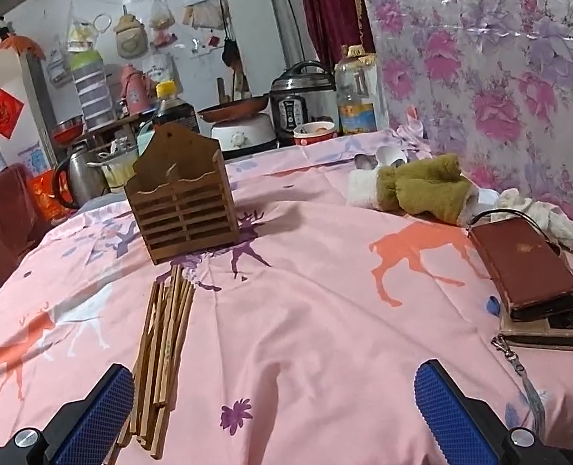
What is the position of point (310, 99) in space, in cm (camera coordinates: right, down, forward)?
(8.0, -44.8, 108.3)

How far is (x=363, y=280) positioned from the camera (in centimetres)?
36.4

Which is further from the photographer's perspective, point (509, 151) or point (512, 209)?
point (509, 151)

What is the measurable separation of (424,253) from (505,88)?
318 millimetres

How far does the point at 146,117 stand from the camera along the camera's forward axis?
2154 mm

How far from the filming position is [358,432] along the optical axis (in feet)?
0.672

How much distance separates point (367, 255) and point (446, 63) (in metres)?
0.446

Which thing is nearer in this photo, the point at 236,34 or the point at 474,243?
the point at 474,243

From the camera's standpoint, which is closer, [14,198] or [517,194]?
[517,194]

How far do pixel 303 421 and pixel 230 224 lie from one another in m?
0.328

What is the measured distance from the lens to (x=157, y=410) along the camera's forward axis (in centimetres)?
25.1

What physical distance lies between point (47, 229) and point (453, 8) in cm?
251.2

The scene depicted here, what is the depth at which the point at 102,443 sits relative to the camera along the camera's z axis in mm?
71

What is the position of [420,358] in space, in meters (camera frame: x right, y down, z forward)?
(0.109, 0.099, 0.247)

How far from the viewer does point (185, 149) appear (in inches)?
19.70

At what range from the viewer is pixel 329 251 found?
0.430m

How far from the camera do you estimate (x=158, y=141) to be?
1.614ft
